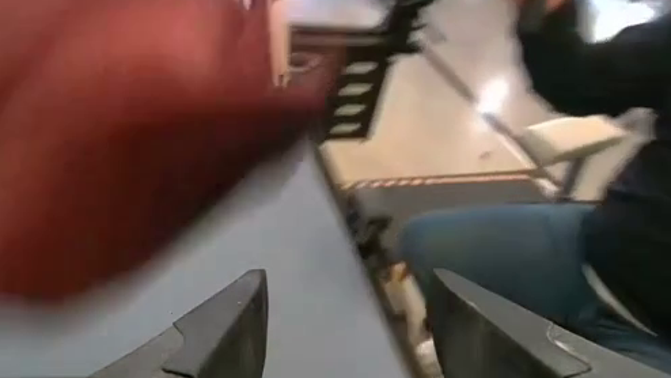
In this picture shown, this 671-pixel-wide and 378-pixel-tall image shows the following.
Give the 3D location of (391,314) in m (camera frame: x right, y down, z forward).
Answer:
(0.049, 0.111, 0.388)

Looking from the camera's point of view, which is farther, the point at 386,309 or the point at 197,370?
the point at 386,309

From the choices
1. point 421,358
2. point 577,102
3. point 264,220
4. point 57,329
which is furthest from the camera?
point 577,102

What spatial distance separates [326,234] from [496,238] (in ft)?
1.395

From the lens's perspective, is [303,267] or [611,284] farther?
[611,284]

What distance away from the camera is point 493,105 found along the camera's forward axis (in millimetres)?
2585

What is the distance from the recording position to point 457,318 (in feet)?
0.291

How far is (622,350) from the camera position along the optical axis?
64.3 cm

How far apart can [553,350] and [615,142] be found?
993 mm

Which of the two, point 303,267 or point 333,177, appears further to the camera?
point 333,177

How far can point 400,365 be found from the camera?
1.160ft

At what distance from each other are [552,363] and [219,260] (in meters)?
0.357

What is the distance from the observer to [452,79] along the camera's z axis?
2749mm

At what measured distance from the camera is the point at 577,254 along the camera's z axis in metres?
0.749

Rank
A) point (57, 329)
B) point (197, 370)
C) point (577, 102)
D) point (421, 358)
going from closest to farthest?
point (197, 370) → point (57, 329) → point (421, 358) → point (577, 102)

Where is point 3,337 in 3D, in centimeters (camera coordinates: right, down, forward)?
(-23.8, 10.6, 29.2)

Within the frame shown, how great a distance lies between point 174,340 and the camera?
6.7cm

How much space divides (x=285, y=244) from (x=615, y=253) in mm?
515

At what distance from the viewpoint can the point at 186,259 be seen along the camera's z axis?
0.383 metres

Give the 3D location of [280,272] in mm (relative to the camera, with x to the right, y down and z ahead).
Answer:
(-51, 76, 395)

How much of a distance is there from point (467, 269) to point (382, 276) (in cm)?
39.1

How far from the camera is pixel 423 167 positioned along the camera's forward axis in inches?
77.22

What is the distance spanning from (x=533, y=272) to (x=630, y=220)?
17.0cm
